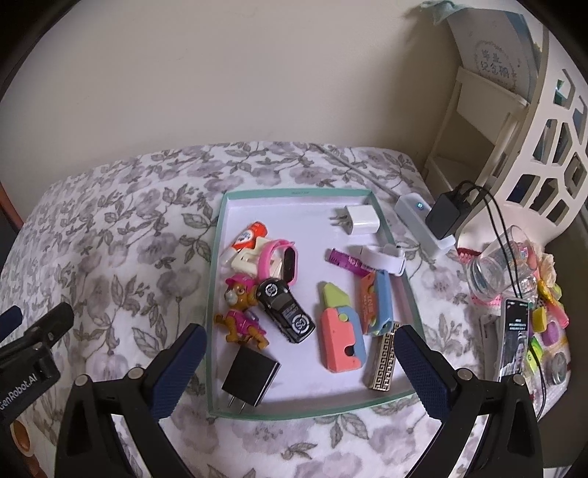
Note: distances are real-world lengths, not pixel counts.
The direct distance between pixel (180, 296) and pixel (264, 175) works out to 25.5 cm.
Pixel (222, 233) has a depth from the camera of 29.6 cm.
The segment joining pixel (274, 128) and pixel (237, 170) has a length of 15.4 cm.
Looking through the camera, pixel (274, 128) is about 45.8 cm away.
